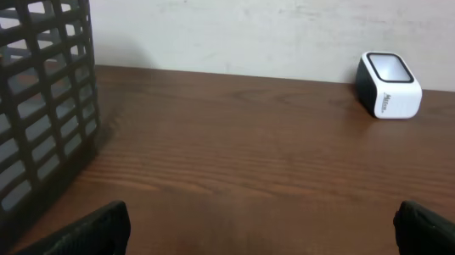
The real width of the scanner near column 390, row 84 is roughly 11.8cm.
